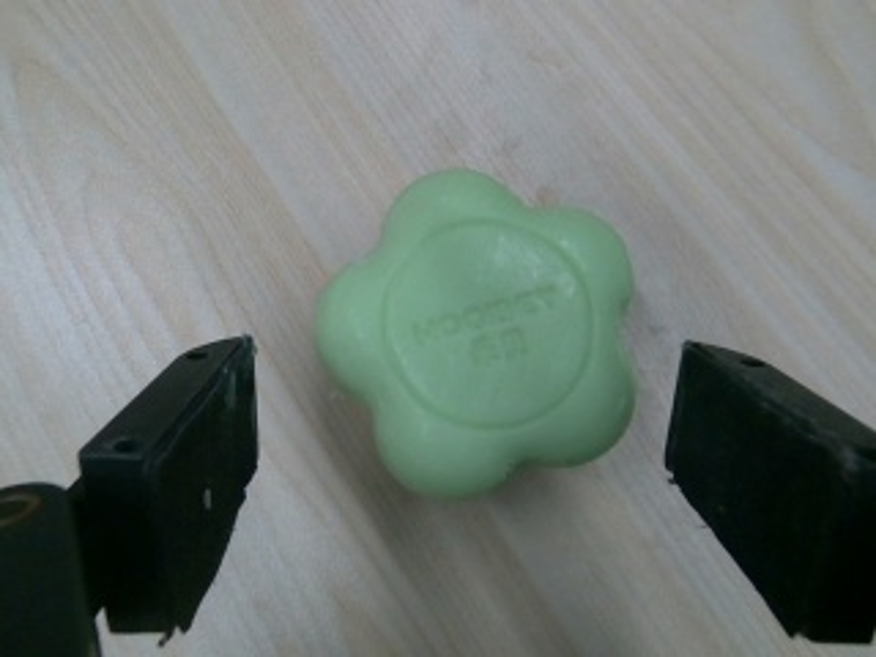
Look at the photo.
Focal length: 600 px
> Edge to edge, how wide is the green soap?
6.0 centimetres
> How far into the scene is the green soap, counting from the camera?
11.0 centimetres
